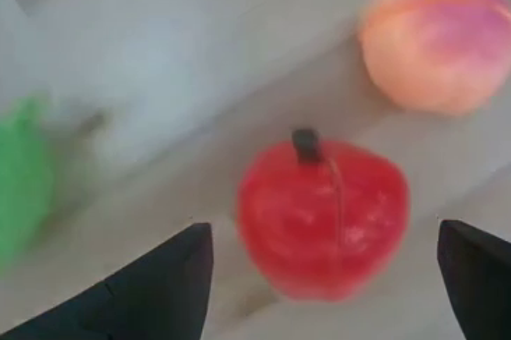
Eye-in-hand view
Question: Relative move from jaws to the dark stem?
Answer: 0.3 cm to the left / 0.9 cm up / 4.1 cm forward

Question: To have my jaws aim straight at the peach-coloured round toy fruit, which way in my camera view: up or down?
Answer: up

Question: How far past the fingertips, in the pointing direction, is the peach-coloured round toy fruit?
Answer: 5.6 cm

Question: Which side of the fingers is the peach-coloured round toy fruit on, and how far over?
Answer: 4.1 cm to the right

